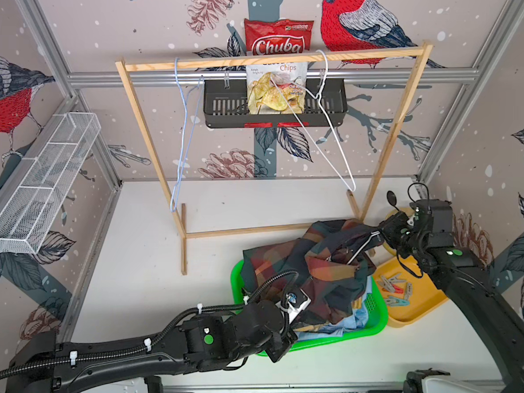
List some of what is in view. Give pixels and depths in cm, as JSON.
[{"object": "wooden clothes rack", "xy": [356, 221], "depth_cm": 96.6}, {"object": "long black spoon", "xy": [391, 197], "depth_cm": 107.3}, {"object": "yellow plastic tray", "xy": [408, 296], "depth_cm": 92.4}]
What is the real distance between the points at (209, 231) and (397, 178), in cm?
74.8
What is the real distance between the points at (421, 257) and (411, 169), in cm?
74.3
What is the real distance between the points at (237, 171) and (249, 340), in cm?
80.4
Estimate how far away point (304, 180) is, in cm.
127.2
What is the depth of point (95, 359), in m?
0.443
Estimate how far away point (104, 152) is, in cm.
117.1
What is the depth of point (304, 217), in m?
1.110
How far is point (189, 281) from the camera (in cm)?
98.1
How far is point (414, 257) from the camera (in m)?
0.614
